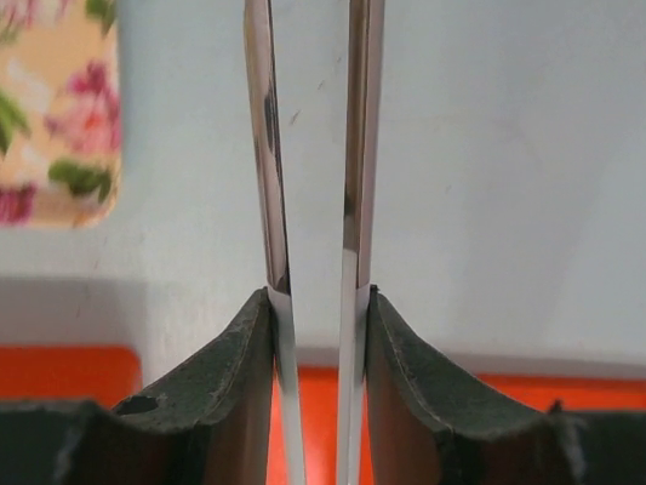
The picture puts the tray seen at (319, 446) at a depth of 34.1 cm.
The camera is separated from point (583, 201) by 29.7 cm.
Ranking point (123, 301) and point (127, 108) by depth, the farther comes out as point (123, 301).
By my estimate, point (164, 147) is 25.3 cm from the camera.
